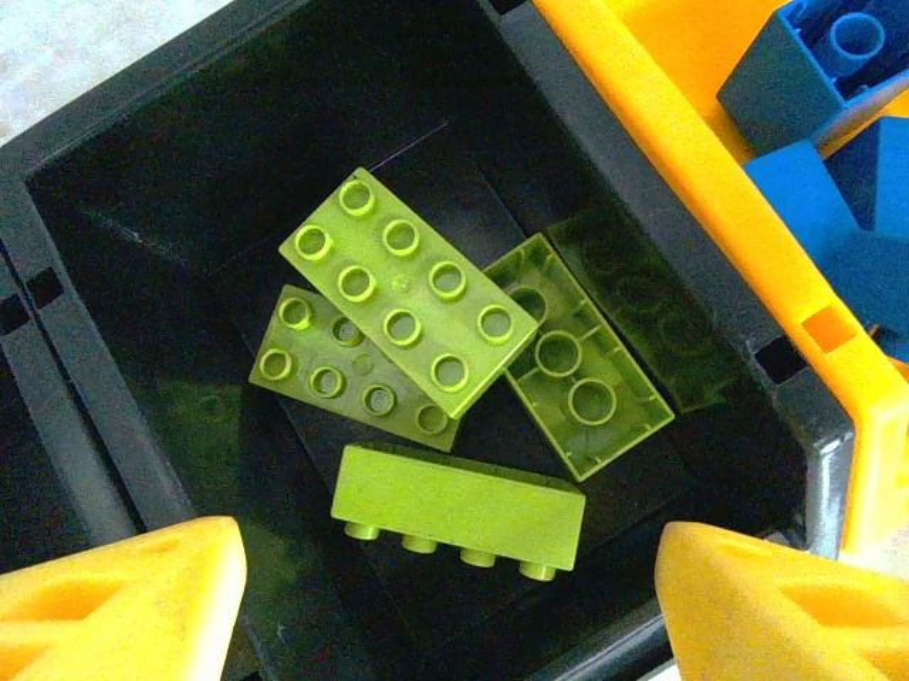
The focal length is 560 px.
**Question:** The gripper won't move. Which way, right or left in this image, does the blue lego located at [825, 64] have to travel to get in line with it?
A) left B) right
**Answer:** A) left

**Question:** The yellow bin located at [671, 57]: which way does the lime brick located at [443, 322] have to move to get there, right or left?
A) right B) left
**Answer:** A) right

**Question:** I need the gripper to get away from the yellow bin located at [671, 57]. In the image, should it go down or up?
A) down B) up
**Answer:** A) down

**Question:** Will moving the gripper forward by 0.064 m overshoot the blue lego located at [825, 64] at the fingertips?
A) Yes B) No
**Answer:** B) No

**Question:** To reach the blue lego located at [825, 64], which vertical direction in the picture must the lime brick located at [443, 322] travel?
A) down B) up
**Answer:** B) up

